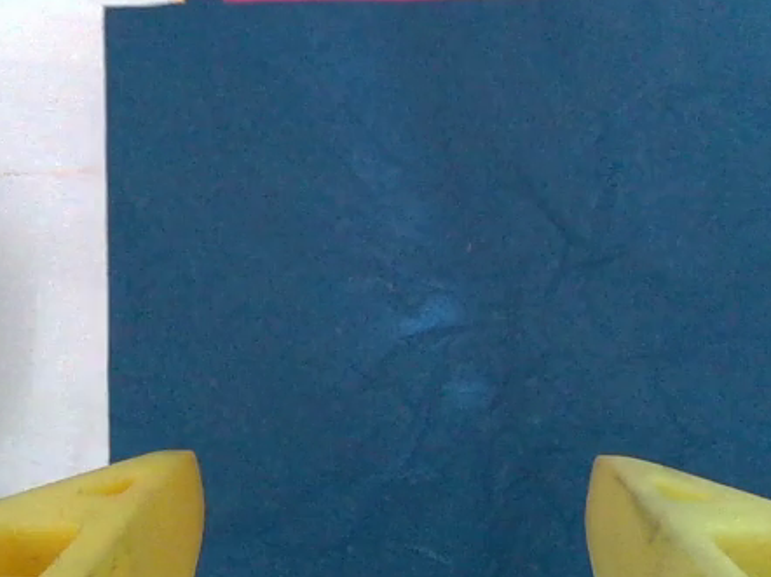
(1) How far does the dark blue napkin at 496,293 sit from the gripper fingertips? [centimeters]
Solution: 7.8
